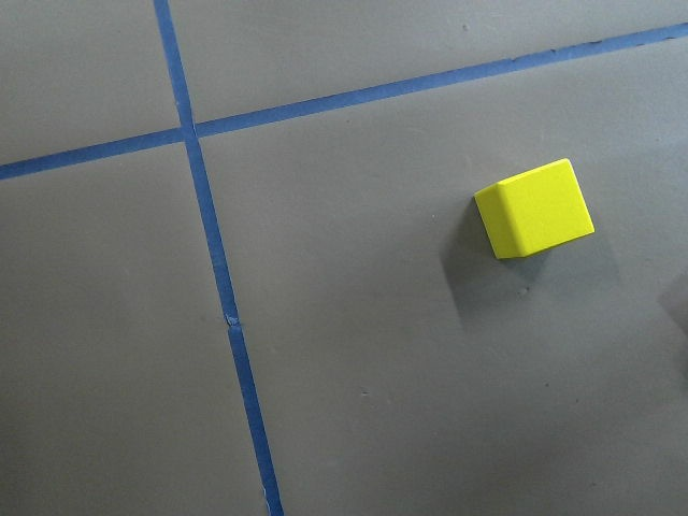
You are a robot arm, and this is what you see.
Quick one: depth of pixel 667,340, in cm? 35.8 centimeters
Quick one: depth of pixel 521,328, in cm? 35.2 centimeters
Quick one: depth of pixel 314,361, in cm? 34.3 centimeters
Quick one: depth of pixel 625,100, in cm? 36.1 centimeters
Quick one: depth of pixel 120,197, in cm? 33.9 centimeters
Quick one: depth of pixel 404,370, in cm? 34.6 centimeters
